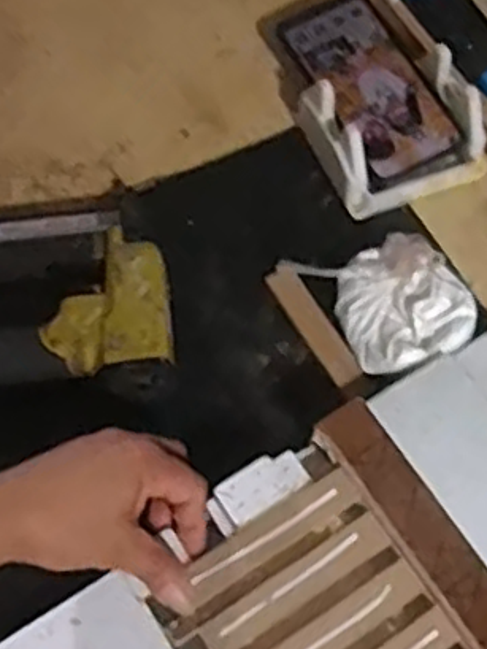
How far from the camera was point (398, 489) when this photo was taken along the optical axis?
49.2 cm

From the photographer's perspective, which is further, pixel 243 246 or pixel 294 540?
pixel 243 246

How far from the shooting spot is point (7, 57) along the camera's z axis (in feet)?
2.27

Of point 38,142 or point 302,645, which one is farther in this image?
point 38,142

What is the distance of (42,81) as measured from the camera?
27.06 inches

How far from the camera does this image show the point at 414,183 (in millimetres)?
622

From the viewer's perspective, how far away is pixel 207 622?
479 millimetres

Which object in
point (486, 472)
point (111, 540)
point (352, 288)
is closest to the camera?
point (111, 540)

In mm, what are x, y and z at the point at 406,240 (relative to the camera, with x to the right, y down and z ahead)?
(109, -56, 590)

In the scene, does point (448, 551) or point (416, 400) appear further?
point (416, 400)

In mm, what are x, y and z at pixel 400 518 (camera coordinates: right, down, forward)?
(87, 107, 486)

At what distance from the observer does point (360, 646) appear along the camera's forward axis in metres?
0.47

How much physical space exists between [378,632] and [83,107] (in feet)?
1.40

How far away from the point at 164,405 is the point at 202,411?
2.5 cm

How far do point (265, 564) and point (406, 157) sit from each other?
0.30m

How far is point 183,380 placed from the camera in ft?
1.92

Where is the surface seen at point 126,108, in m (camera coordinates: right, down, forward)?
(-0.086, -0.160, 0.678)

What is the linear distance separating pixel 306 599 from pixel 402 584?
0.173ft

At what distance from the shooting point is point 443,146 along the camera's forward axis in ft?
2.04

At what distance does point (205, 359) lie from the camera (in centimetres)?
59.1

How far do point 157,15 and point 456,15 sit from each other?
235 millimetres

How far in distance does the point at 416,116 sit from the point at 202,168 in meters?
0.16

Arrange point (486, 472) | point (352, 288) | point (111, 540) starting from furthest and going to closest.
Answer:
point (352, 288) > point (486, 472) > point (111, 540)
